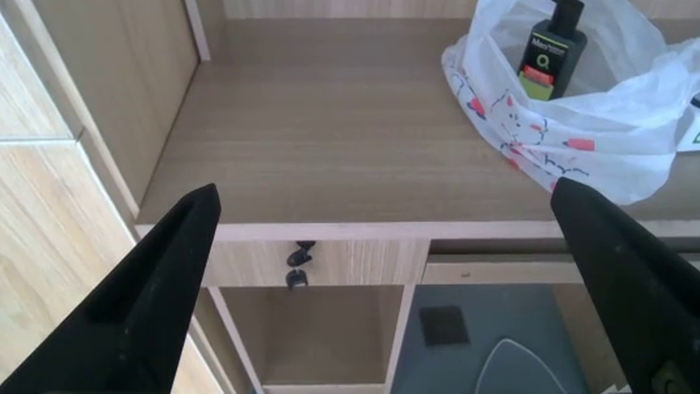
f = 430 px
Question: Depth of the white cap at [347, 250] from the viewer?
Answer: I'd need a view that shows the white cap, and this one doesn't.

Question: If you stretched a string from the surface at [661, 167] straight to the surface at [499, 294], how long would it be?
Answer: approximately 83.1 cm

